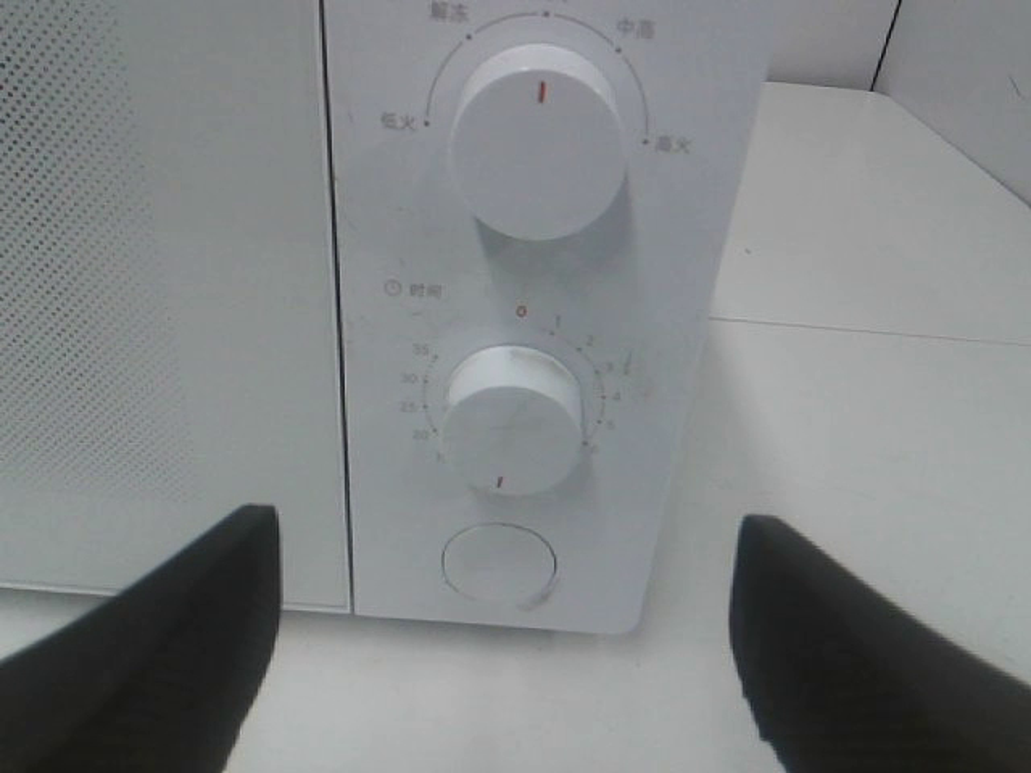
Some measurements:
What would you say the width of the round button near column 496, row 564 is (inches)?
1.4 inches
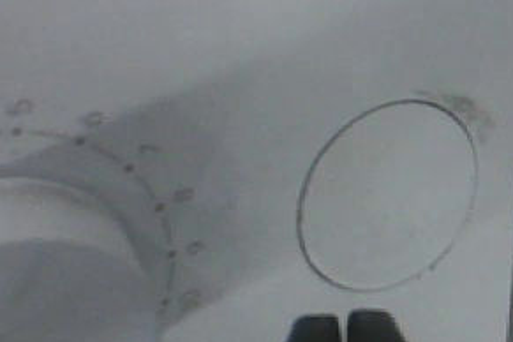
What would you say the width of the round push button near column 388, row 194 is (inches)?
1.4 inches
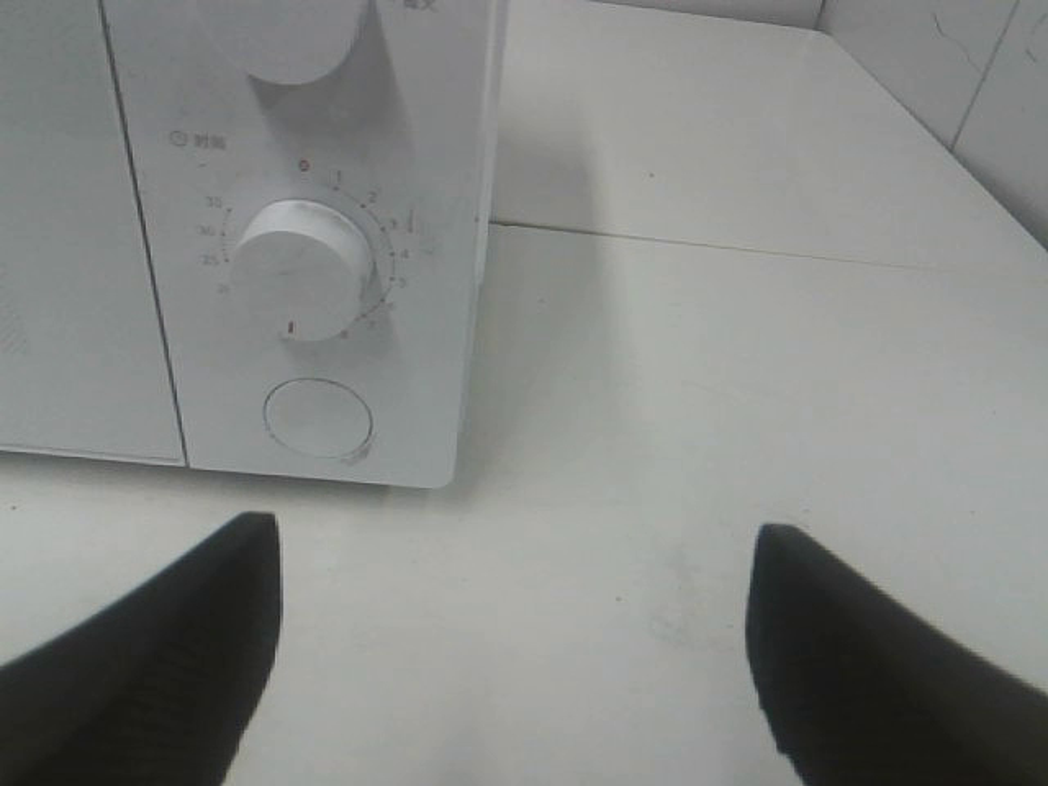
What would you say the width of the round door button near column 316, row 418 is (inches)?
1.4 inches
